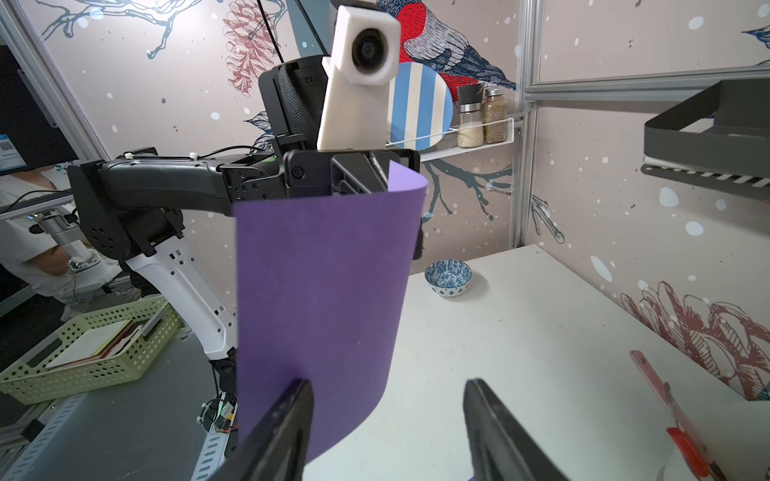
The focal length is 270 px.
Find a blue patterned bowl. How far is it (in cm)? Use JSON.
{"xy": [447, 274], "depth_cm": 74.8}
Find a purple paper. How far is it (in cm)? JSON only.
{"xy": [295, 343], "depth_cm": 8.5}
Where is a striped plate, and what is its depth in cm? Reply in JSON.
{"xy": [421, 97], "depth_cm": 66.1}
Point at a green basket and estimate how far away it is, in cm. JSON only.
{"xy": [81, 378], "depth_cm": 60.9}
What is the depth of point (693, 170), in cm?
31.5
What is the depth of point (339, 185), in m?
0.168
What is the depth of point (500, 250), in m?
0.930
